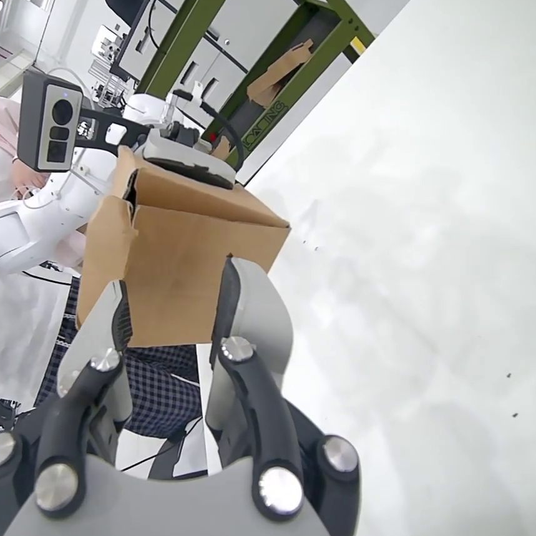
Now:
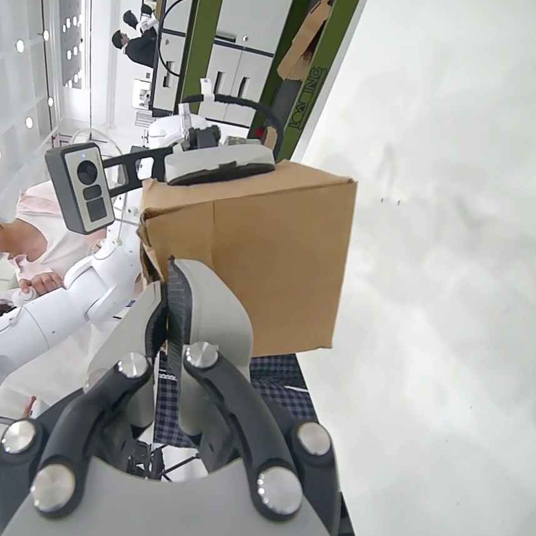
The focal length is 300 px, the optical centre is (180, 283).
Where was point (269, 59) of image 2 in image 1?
[242, 73]
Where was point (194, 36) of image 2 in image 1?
[188, 20]
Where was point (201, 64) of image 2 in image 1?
[185, 51]
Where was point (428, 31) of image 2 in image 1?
[376, 124]
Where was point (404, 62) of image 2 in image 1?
[350, 139]
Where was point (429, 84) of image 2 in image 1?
[361, 166]
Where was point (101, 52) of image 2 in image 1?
out of view
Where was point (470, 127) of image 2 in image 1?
[377, 211]
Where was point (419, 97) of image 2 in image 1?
[351, 172]
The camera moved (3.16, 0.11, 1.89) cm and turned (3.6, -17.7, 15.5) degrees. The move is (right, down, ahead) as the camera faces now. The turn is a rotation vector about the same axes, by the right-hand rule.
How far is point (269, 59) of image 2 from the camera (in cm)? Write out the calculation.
Same point in image 1: (242, 73)
Lens distortion: too large to triangulate
Depth by eye ~ 127.7 cm
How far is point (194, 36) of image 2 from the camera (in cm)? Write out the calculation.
Same point in image 1: (188, 20)
Lens distortion: too large to triangulate
Depth by eye ~ 69.5 cm
